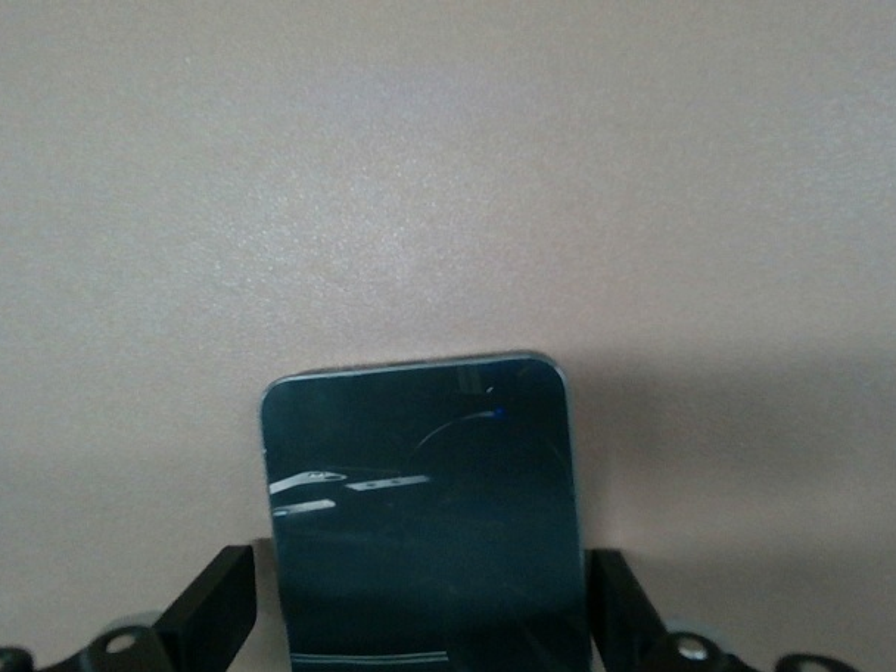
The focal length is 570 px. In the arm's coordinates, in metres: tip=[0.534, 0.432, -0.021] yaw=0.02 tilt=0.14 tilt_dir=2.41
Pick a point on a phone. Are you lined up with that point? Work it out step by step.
Phone: at (428, 523)
Where the gripper would land: (427, 563)
Offset right in the picture ≈ 0.005 m
Offset up in the picture ≈ 0.021 m
Picture right, in the arm's axes = (cos(yaw), sin(yaw)) = (cos(0.02), sin(0.02)) = (1.000, 0.020)
Picture up, in the arm's axes = (-sin(yaw), cos(yaw)) = (-0.020, 1.000)
Move = offset right × picture right + offset up × picture up = 0.005 × (1.000, 0.020) + 0.021 × (-0.020, 1.000) = (0.005, 0.021) m
Goal = tip + move = (0.534, 0.432) + (0.005, 0.021) = (0.539, 0.453) m
Distance to move = √(0.005² + 0.021²) = 0.022 m
Lined up (within 0.02 m)? 0.022 ≥ 0.02, so no
